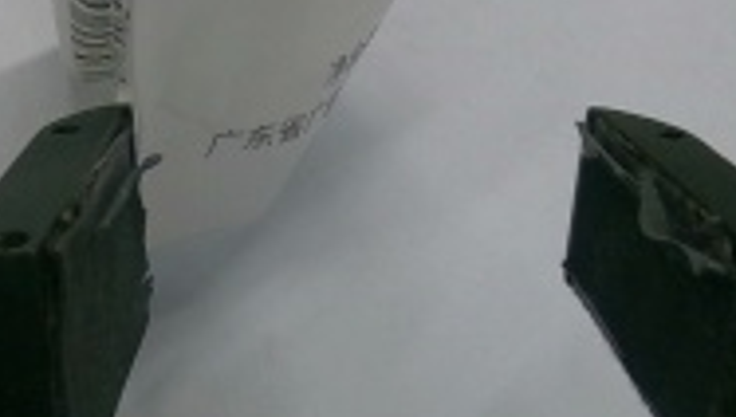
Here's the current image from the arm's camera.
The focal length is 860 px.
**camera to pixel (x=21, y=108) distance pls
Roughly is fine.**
approximately 0.15 m

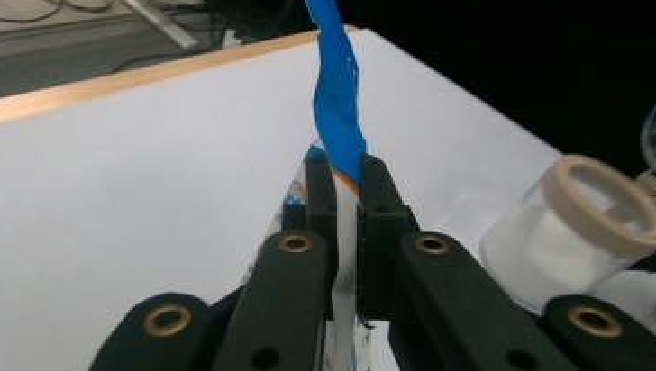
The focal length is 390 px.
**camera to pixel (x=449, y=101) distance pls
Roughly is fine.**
approximately 0.51 m

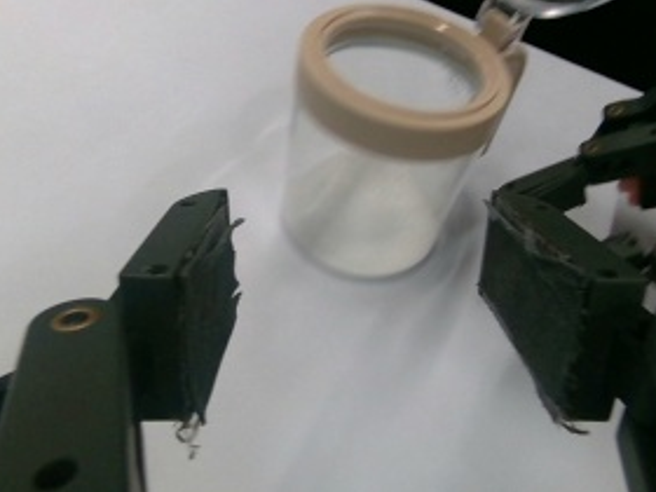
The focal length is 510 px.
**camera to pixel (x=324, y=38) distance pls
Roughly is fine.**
approximately 0.19 m

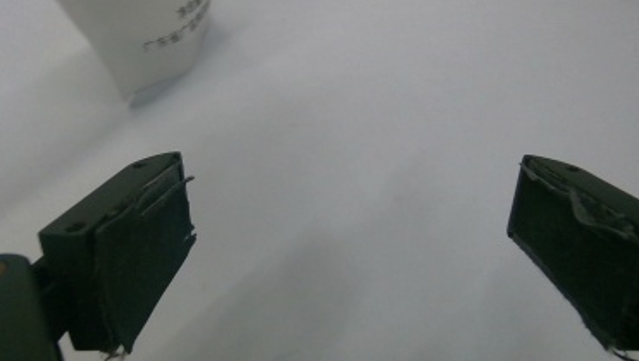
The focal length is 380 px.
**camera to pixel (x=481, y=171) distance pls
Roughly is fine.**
approximately 0.16 m

